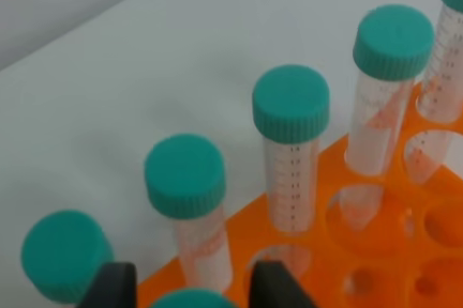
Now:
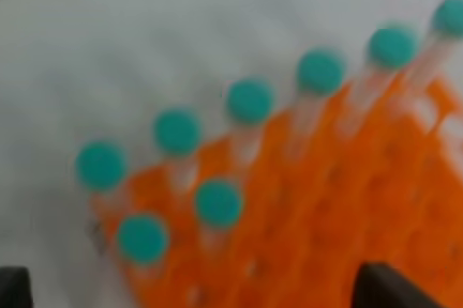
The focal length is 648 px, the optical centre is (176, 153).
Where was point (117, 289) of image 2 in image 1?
out of view
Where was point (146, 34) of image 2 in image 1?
[62, 188]
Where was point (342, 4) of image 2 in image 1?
hidden
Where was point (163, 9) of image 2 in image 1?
[81, 152]
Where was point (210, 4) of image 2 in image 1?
[141, 134]
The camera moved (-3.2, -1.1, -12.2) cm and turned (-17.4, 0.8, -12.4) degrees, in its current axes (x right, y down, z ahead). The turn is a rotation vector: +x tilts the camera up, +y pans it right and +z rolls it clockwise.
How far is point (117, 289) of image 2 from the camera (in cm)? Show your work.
Same point in image 1: out of view, so can't triangulate
Depth by eye ≈ 36.2 cm
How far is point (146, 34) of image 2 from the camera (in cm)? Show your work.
Same point in image 1: (62, 188)
Lens distortion: small
Without the rotation = (62, 188) rotated by (17.4, -0.8, 12.4) degrees = (65, -39)
Shift in x = 65 − 146 = -81 px
Pixels from centre = 65 − 176 = -111 px
Depth = (focal length × move right − pixels from centre × move ahead) ÷ shift = (648 × (-3.2) − (-111) × (-12.2)) ÷ (-81) = (-2073.6 − 1354.2) ÷ (-81) = -3427.8 ÷ (-81) = 42.3 cm
